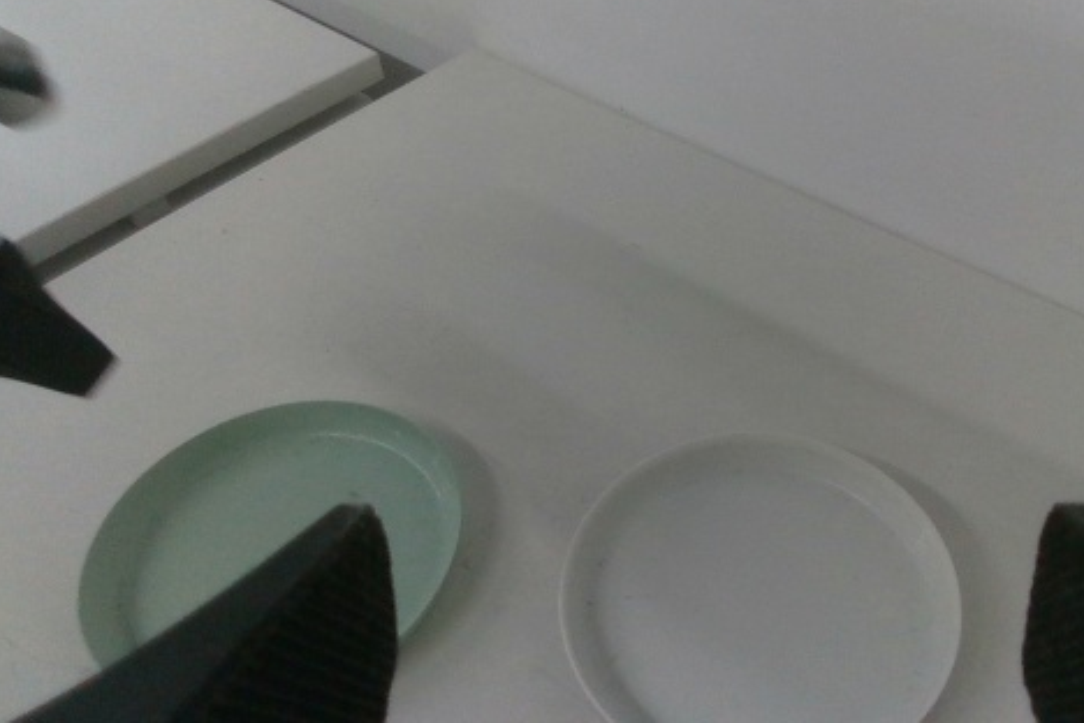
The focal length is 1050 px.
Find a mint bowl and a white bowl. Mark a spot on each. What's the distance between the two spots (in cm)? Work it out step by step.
Mint bowl: at (265, 527), depth ~ 55.9 cm
White bowl: at (760, 582), depth ~ 52.6 cm
Gap in the image plane ~ 26.1 cm
Depth gap = 55.9 - 52.6 = 3.3 cm
Total distance = sqrt(gap in the image plane**2 + depth gap**2) = sqrt(26.1**2 + 3.3**2) = 26.3 cm
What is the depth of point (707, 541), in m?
0.544
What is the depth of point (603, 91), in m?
0.849
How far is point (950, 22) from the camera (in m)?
0.589
